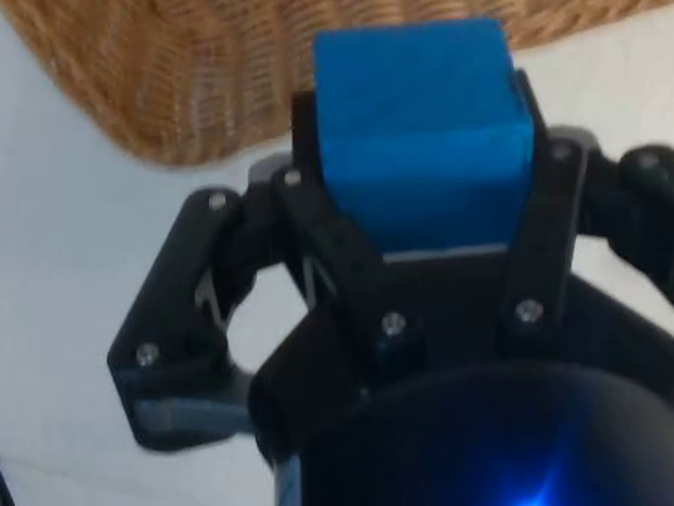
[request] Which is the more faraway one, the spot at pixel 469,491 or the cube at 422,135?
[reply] the cube at 422,135
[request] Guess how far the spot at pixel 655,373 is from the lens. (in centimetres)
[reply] 13.5 cm
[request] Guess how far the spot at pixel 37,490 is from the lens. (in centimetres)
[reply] 68.2 cm
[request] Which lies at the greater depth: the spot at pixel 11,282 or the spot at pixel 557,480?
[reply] the spot at pixel 11,282
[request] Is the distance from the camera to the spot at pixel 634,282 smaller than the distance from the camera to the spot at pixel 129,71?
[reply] nope
